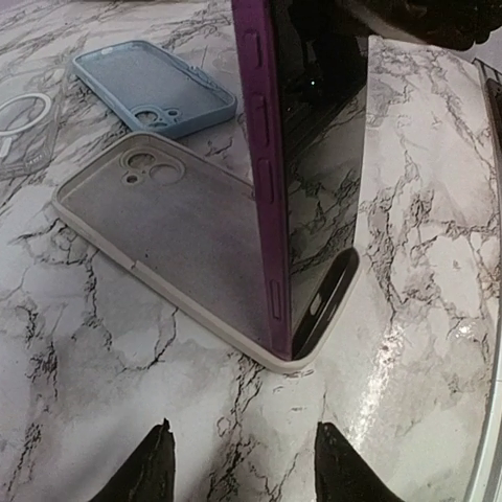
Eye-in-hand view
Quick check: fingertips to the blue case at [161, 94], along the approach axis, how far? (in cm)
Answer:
20 cm.
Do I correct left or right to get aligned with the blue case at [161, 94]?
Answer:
Left.
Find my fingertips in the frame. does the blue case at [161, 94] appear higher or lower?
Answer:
Higher.
